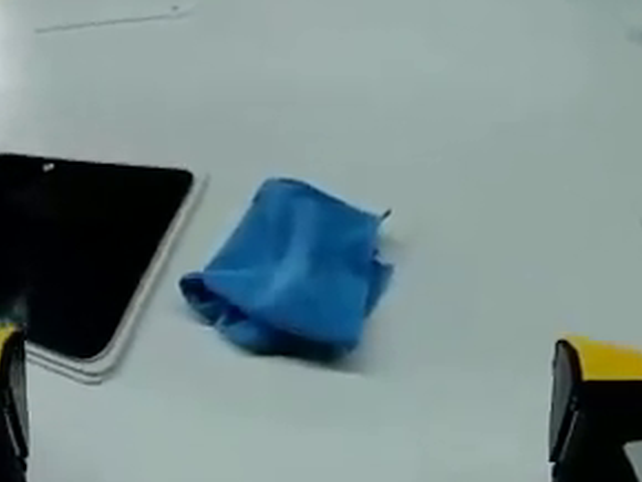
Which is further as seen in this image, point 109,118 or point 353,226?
point 109,118

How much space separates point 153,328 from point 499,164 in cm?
24.9

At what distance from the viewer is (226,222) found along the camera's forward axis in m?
0.29

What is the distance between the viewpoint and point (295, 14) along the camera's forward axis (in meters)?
0.52

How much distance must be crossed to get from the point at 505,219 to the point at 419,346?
10.4 centimetres

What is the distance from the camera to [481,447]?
193 mm

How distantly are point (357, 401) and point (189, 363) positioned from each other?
0.09m

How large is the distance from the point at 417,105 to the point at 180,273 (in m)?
0.23

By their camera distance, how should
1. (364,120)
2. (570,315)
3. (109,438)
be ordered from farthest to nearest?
(364,120) → (570,315) → (109,438)

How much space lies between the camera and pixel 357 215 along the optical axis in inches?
10.37

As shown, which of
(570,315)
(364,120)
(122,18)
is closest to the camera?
(570,315)

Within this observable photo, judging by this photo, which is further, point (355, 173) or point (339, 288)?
point (355, 173)

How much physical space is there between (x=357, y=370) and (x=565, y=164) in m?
0.21

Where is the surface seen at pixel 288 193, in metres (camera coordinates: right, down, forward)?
(-0.019, -0.028, 0.273)

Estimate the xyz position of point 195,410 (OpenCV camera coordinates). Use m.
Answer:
(-0.058, 0.086, 0.213)

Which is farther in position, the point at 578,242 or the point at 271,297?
the point at 578,242

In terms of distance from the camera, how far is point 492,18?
47.6 centimetres

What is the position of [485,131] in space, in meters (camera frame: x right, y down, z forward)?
(0.129, -0.079, 0.339)

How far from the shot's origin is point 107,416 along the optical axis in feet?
0.68

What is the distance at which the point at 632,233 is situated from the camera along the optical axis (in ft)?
0.85

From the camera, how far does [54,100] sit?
0.42 metres

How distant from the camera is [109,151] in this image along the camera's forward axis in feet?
1.16

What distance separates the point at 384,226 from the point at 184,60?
12.33 inches
